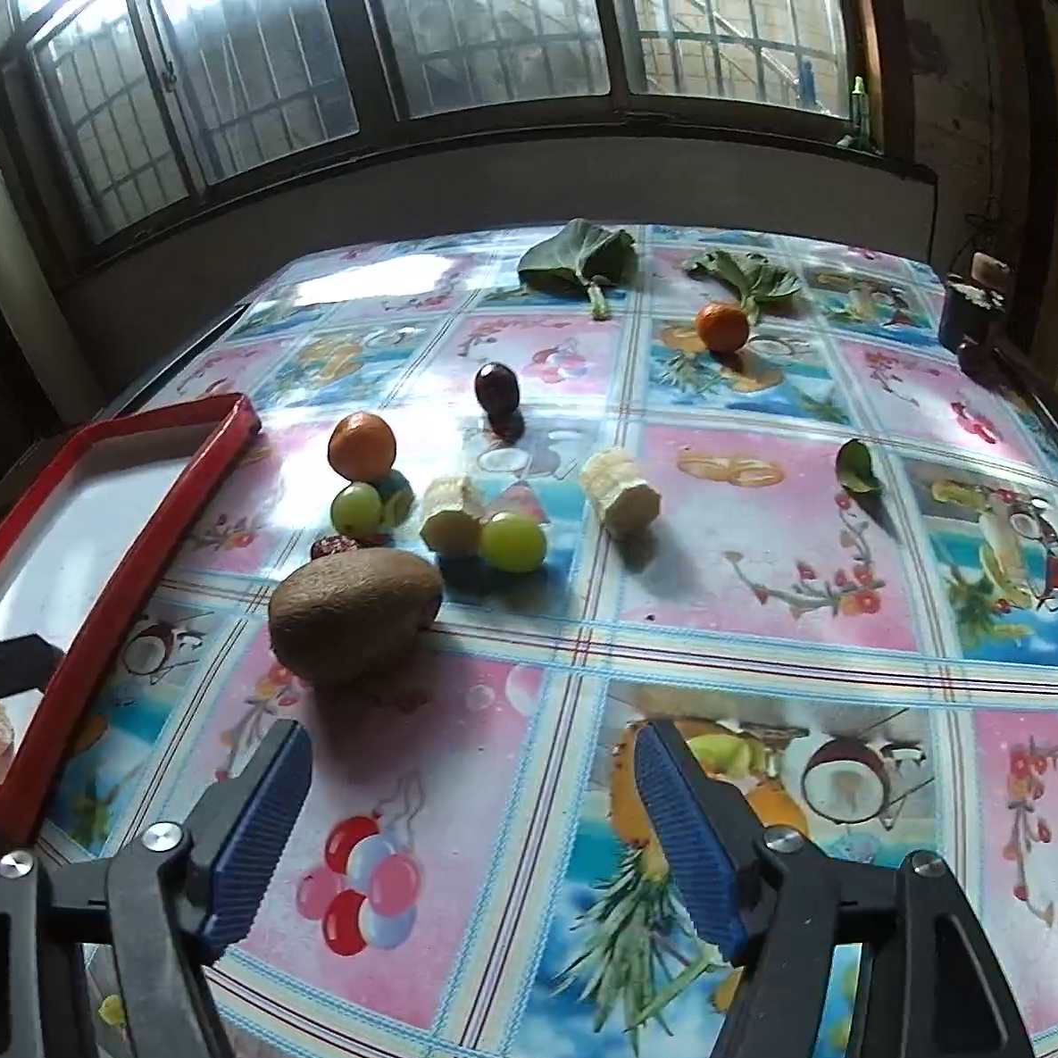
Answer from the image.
1. Going sideways from the left border of the picture to the kiwi, would the path cross the banana chunk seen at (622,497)'s horizontal position?
no
2. If a tape measure were stretched from the kiwi to the banana chunk, which way would it unroll in the image, left or right?
right
